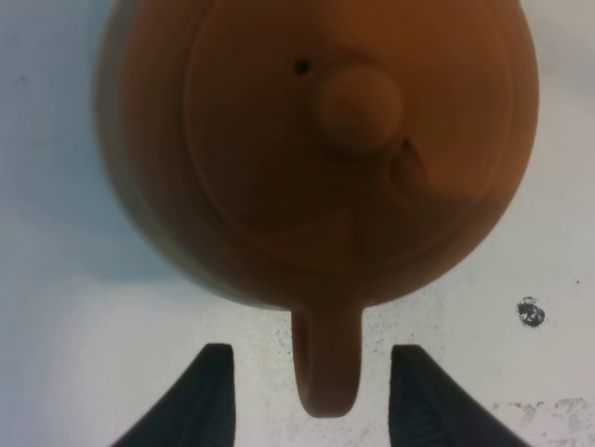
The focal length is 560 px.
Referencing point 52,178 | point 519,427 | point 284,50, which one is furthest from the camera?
point 519,427

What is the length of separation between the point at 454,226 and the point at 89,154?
10.3 cm

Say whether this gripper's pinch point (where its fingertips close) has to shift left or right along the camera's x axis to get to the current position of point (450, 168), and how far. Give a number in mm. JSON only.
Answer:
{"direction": "right", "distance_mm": 21}

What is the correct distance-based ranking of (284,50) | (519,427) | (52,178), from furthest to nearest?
(519,427), (52,178), (284,50)

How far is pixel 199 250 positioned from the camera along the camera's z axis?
101 millimetres

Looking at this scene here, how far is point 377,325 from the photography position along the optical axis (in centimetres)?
17.7

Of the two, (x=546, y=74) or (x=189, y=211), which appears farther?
(x=546, y=74)

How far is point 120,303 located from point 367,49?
11.1 centimetres

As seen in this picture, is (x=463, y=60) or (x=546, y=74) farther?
(x=546, y=74)

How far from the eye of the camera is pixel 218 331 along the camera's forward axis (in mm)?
170

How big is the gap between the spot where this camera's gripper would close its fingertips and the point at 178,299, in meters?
0.06

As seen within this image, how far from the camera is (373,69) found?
8.8cm

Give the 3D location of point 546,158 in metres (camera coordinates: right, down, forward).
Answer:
(0.074, -0.021, 0.173)

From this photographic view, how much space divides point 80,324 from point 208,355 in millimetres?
70

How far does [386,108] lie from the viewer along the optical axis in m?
0.09

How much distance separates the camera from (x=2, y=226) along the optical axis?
0.511ft

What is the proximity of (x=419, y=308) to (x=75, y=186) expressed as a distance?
108 millimetres

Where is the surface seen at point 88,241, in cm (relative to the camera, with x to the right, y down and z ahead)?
(-6.0, 0.4, 16.0)

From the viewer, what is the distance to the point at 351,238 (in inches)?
3.79

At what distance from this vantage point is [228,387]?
0.11 meters

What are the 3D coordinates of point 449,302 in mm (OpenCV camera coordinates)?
(46, 24, 178)

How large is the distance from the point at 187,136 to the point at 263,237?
0.02 metres

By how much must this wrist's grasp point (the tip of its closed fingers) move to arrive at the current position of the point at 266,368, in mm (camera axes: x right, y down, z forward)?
(-15, 13, 51)

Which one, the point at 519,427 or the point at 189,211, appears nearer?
the point at 189,211

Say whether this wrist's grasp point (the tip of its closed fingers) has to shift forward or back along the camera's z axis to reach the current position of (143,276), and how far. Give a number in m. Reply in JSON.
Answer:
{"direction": "forward", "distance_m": 0.040}

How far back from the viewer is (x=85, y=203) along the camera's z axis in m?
0.16
